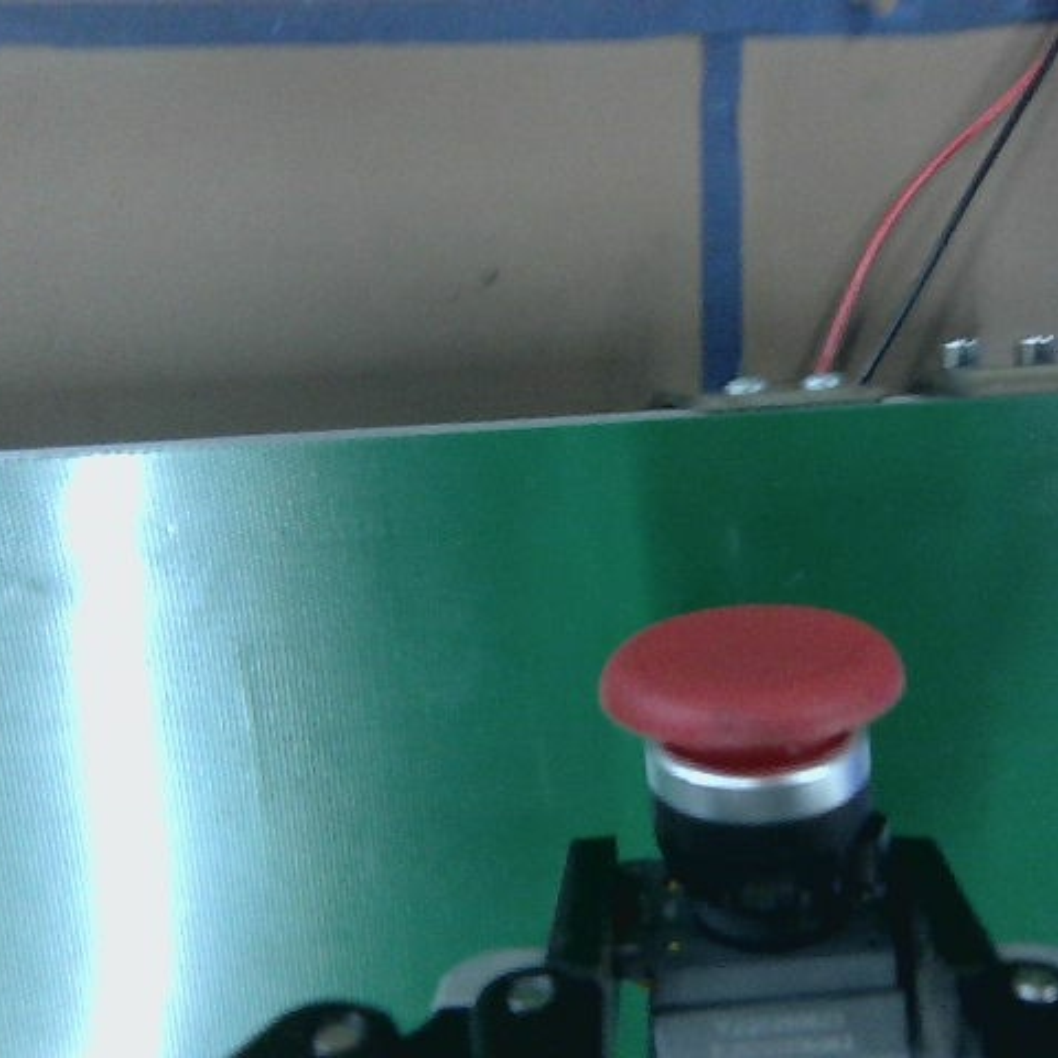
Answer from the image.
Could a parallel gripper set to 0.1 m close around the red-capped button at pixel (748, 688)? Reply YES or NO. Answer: YES
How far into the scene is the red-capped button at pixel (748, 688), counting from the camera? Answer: 14 cm
